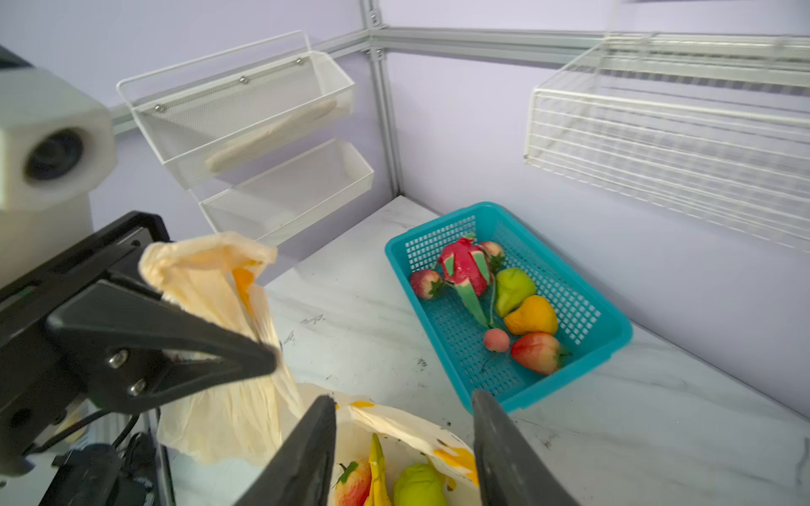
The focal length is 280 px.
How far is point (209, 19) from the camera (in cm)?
46.9
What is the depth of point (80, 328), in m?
0.105
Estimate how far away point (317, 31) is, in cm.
57.9
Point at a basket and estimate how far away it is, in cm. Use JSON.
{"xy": [570, 376], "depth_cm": 36.0}
